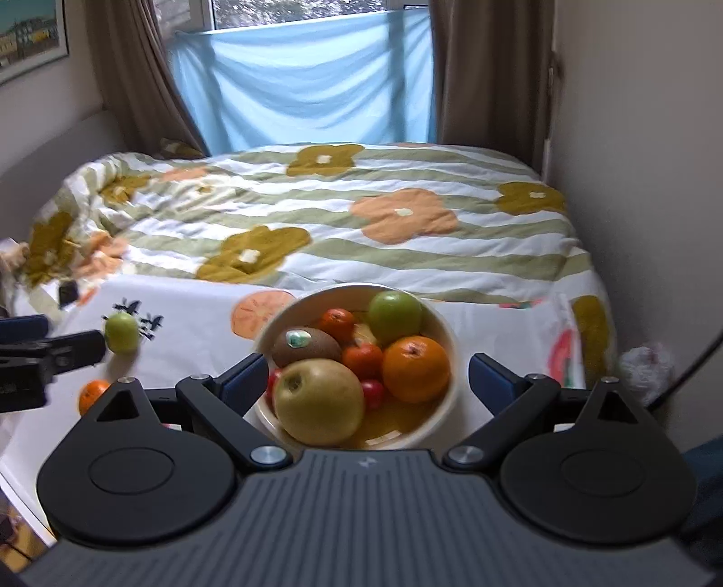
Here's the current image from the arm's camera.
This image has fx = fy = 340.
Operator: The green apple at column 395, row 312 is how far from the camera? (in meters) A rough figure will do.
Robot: Maybe 0.32 m.
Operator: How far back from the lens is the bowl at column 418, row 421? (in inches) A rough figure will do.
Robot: Somewhere near 10 in.
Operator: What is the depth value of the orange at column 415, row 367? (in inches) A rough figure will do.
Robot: The orange at column 415, row 367 sits about 10 in away.
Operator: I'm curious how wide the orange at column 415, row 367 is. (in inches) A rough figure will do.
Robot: Best guess: 2 in.
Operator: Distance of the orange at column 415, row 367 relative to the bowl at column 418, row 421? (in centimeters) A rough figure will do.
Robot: Around 5 cm, point to point.
